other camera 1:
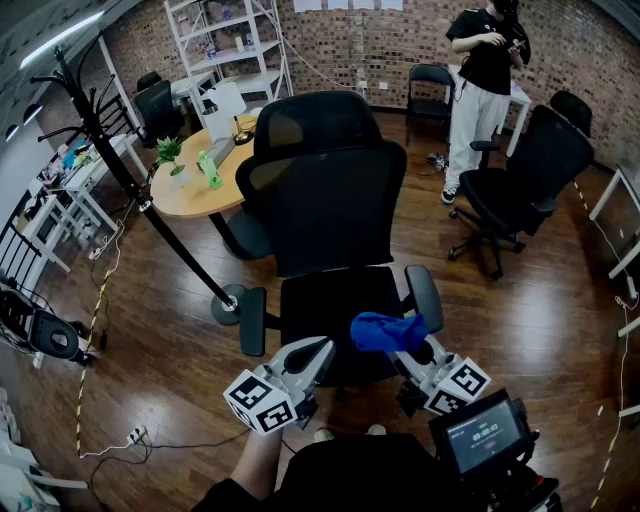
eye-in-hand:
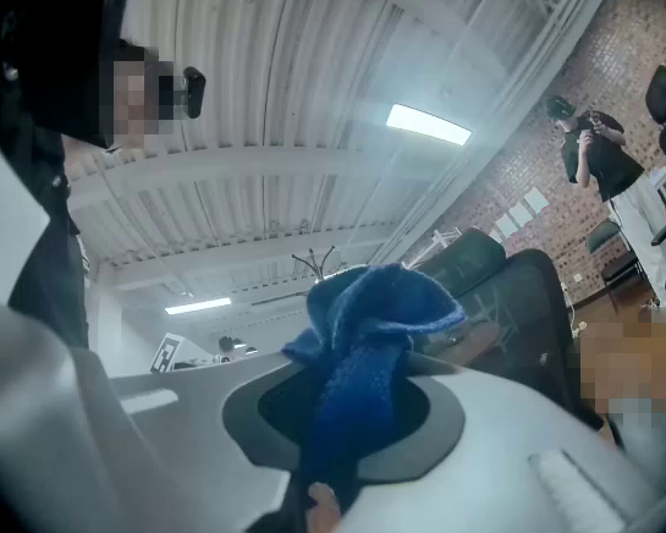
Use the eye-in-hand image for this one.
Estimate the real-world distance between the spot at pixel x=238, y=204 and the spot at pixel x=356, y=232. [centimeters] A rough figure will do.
They're about 213cm apart.
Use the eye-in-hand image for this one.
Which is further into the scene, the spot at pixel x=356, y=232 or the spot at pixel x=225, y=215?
Looks like the spot at pixel x=356, y=232.
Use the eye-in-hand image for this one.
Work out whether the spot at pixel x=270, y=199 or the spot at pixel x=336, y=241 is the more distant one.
The spot at pixel x=336, y=241 lies farther out.
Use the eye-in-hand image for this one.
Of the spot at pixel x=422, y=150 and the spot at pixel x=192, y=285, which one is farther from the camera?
The spot at pixel x=192, y=285, by depth.
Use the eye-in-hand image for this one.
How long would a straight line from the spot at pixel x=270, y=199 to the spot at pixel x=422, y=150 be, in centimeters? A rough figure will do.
~222cm
